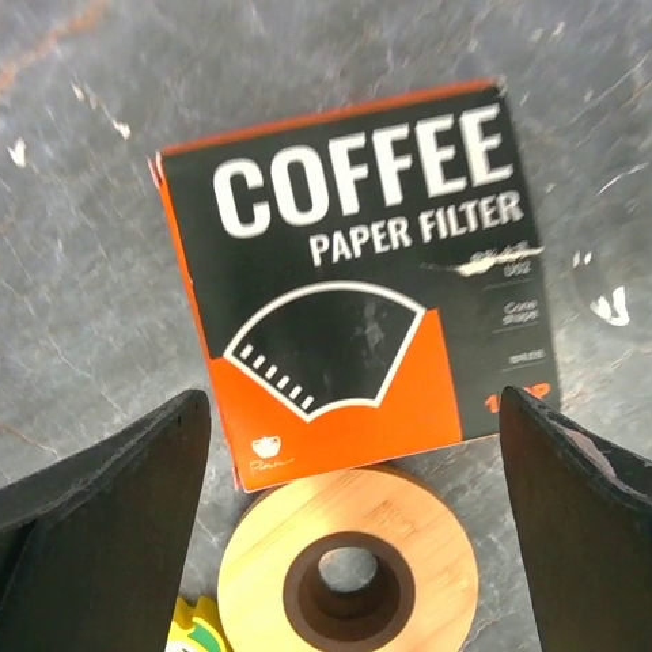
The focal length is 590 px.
The distance from the fingertips to the box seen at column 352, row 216 is 9.2cm.
